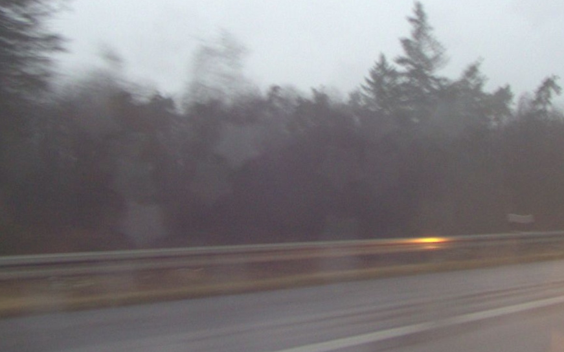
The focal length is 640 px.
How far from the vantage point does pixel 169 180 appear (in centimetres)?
3135

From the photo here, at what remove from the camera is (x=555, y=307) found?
9498mm

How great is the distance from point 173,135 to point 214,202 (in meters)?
18.5

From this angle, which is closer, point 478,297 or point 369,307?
point 369,307

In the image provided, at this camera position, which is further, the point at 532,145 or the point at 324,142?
the point at 532,145

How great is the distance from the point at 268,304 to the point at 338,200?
798 inches

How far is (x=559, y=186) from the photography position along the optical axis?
208 feet

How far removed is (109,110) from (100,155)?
3240 mm

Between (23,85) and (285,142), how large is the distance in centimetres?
2726

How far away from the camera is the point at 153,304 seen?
31.4 ft

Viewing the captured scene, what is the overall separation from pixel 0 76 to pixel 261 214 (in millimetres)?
25794

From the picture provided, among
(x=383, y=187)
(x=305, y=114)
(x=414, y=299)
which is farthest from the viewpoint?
(x=305, y=114)

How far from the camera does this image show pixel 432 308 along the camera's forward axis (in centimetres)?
927

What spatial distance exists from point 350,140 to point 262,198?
7770 millimetres

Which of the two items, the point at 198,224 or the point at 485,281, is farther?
the point at 198,224

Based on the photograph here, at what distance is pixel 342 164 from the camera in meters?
30.5

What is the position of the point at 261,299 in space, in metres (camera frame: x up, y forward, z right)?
(-1.90, 10.19, -0.33)

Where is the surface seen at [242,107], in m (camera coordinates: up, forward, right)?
(5.08, 49.46, -3.06)

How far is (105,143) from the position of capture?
4446 centimetres

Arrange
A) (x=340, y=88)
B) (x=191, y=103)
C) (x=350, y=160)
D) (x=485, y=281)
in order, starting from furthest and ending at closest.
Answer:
(x=340, y=88)
(x=191, y=103)
(x=350, y=160)
(x=485, y=281)

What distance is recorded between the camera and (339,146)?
30.0 m

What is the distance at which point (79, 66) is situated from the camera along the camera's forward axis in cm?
6430

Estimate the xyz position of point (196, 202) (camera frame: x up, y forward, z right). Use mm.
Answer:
(-1068, 27187, -3662)
